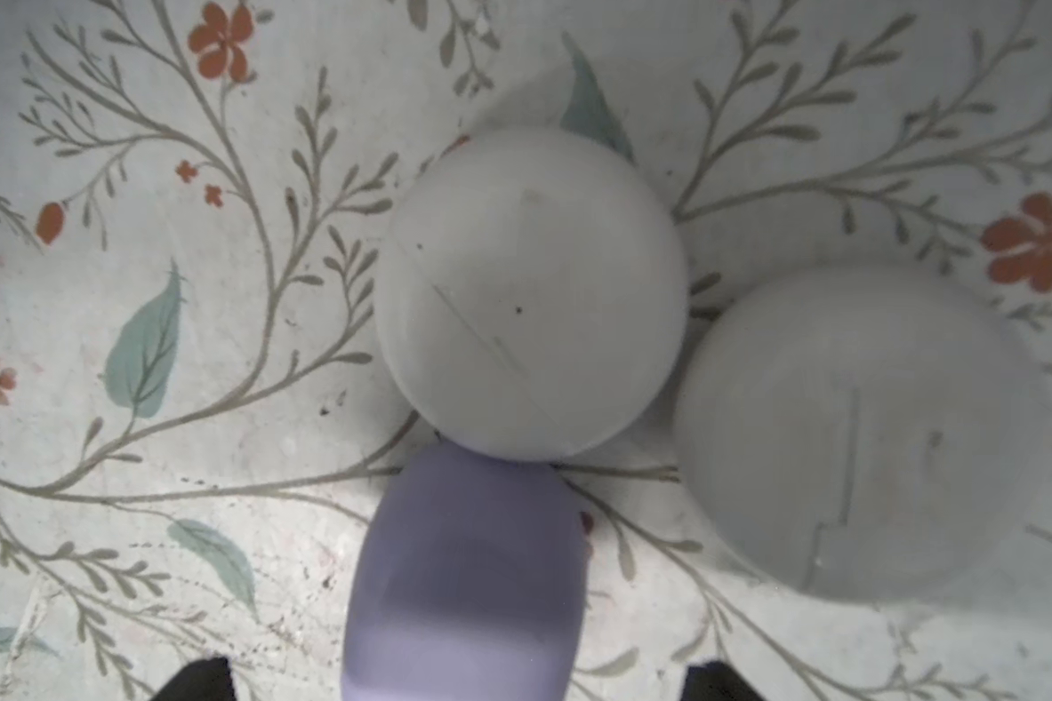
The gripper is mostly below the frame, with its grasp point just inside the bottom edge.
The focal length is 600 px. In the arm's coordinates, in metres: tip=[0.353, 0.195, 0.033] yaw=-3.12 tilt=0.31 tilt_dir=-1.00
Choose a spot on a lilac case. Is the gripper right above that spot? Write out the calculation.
Lilac case: at (462, 623)
Spot straight below the gripper: (467, 690)
Error right in the picture: about -0.001 m
Error up in the picture: about 0.011 m
Picture right, in the arm's axes = (cos(yaw), sin(yaw)) = (cos(-3.12), sin(-3.12)) = (-1.000, -0.022)
Picture up, in the arm's axes = (-sin(yaw), cos(yaw)) = (0.022, -1.000)
Move = error right * picture right + error up * picture up = -0.001 * (-1.000, -0.022) + 0.011 * (0.022, -1.000) = (0.001, -0.011) m
New position = tip + move = (0.353, 0.195) + (0.001, -0.011) = (0.354, 0.184) m
Length of the move = sqrt(0.001^2 + (-0.011)^2) = 0.011 m
Lined up (within 0.02 m)? 0.011 < 0.02, so yes
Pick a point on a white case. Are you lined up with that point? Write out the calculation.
White case: at (526, 292)
Spot straight below the gripper: (467, 690)
Error right in the picture: about 0.007 m
Error up in the picture: about 0.060 m
Picture right, in the arm's axes = (cos(yaw), sin(yaw)) = (cos(-3.12), sin(-3.12)) = (-1.000, -0.022)
Picture up, in the arm's axes = (-sin(yaw), cos(yaw)) = (0.022, -1.000)
Move = error right * picture right + error up * picture up = 0.007 * (-1.000, -0.022) + 0.060 * (0.022, -1.000) = (-0.006, -0.060) m
New position = tip + move = (0.353, 0.195) + (-0.006, -0.060) = (0.347, 0.135) m
Length of the move = sqrt((-0.006)^2 + (-0.060)^2) = 0.060 m
Lined up (within 0.02 m)? 0.060 >= 0.02, so no
